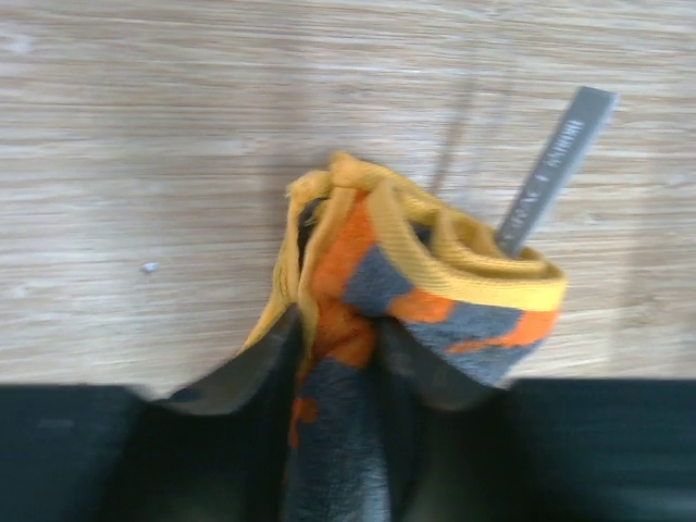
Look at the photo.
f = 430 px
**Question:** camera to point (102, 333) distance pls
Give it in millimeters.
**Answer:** Point (102, 333) sits about 146mm away.

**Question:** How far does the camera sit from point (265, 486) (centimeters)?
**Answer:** Around 7.6cm.

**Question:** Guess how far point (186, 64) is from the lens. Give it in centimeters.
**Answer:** Its depth is about 12.7cm.

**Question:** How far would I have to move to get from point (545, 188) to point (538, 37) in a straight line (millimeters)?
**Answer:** The distance is about 63mm.

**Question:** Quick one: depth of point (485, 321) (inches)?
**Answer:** 5.0in from the camera.

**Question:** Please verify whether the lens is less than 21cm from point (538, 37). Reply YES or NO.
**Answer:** YES.

